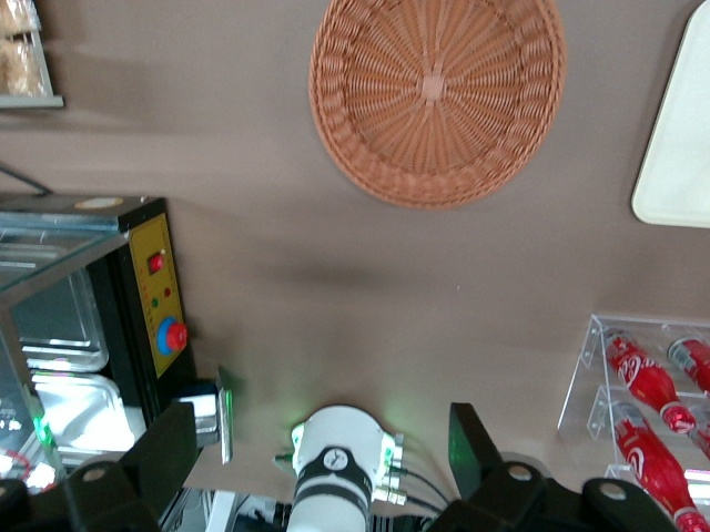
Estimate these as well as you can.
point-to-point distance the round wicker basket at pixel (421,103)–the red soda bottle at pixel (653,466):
53.3 cm
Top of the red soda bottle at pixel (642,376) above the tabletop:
18.2 cm
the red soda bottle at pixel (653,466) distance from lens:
52.1 cm
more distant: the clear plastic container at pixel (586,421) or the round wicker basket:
The clear plastic container
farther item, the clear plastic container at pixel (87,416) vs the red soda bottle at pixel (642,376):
The clear plastic container
